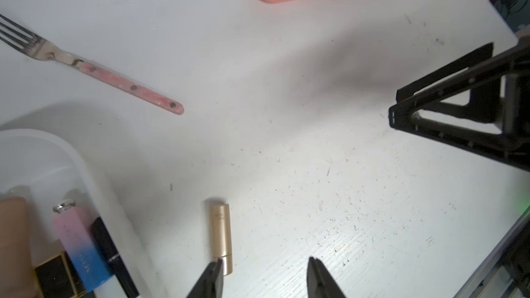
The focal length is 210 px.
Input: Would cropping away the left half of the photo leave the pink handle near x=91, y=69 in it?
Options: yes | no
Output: no
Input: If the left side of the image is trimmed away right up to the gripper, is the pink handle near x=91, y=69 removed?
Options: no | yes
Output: yes
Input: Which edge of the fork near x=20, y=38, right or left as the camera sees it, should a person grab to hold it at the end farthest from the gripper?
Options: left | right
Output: left
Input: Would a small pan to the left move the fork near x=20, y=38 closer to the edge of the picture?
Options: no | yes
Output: no
